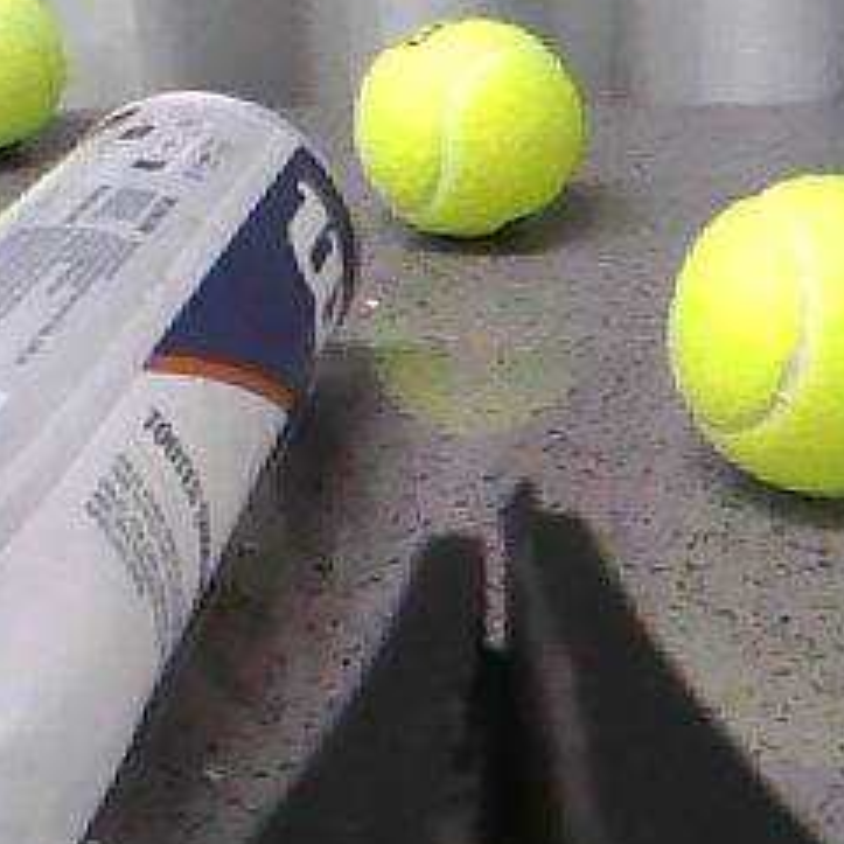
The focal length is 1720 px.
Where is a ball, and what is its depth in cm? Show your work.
Position in the image: (831, 337)
Edges: (835, 176), (835, 499)
Apparent size = 499 - 176 = 323 px
Real size ≈ 6.6 cm
Depth = focal length · real size / apparent size = 1720 · 6.6 / 323 = 35.1 cm
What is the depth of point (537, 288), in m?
0.480
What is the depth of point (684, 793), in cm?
8.0
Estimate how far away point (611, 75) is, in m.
0.701
